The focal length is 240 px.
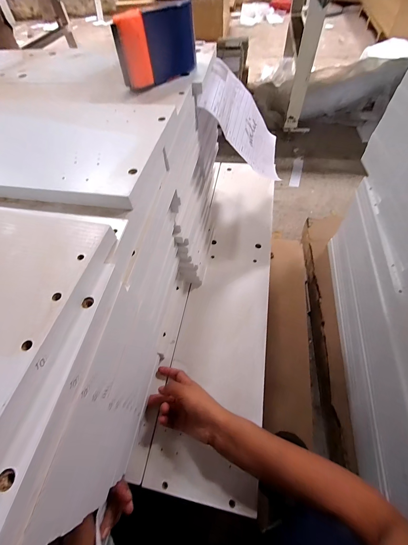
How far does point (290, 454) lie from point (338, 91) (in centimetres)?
207.3

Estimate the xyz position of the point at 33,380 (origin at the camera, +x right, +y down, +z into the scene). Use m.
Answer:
(-0.096, 0.061, 0.137)

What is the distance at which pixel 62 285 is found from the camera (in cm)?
16.1

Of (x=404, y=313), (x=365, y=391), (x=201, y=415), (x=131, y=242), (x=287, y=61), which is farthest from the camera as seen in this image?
(x=287, y=61)

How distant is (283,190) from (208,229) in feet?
3.179

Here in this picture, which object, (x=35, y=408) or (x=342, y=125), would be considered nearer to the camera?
(x=35, y=408)

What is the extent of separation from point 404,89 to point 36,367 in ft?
2.618

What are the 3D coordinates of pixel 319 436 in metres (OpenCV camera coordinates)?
(0.344, 0.485, 0.720)

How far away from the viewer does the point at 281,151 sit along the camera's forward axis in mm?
1521

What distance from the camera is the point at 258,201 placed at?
0.647 m

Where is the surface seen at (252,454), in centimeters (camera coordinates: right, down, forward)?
(6.0, 22.6, 30.2)

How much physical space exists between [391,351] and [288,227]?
0.773 m

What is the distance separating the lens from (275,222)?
1199mm

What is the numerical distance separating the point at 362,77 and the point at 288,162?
2.435 feet

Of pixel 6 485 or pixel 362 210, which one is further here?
pixel 362 210

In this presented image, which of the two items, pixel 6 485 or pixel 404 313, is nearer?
pixel 6 485

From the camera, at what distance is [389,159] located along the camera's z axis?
58.0 centimetres

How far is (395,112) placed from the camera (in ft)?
1.833

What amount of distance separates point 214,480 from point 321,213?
46.63 inches

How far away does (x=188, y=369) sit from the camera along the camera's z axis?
43.4 cm

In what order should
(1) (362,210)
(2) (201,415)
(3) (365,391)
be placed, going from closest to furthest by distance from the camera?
(2) (201,415) < (3) (365,391) < (1) (362,210)

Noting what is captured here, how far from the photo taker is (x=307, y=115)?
68.37 inches

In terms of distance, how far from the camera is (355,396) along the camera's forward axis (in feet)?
2.004
